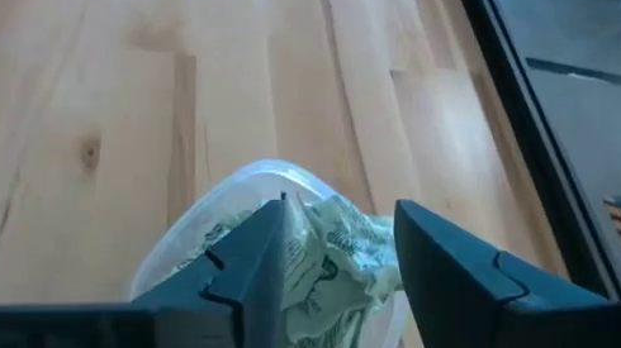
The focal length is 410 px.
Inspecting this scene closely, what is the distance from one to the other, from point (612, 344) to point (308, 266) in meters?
0.098

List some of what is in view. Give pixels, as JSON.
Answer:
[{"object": "clear round container", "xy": [224, 211]}]

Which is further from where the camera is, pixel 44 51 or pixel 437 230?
pixel 44 51

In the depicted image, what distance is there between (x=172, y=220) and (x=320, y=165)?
0.274 feet

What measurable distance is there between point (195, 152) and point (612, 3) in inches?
129.39

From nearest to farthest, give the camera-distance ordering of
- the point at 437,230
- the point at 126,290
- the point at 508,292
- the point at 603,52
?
the point at 508,292, the point at 437,230, the point at 126,290, the point at 603,52

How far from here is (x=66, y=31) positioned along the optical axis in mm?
212

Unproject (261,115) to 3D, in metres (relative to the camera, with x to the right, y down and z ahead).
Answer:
(-0.027, -0.033, 0.231)

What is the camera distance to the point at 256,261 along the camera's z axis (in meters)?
0.072

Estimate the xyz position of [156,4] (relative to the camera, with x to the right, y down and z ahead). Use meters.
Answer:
(-0.092, -0.101, 0.240)

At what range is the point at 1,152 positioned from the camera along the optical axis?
176 mm

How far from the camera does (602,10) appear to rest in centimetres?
246.3

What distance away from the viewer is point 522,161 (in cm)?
29.2

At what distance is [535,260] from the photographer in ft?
0.834

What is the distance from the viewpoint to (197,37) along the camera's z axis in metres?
0.239

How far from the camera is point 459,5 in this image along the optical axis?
356mm

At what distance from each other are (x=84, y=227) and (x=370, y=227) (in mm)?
121

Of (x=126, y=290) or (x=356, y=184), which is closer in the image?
(x=126, y=290)
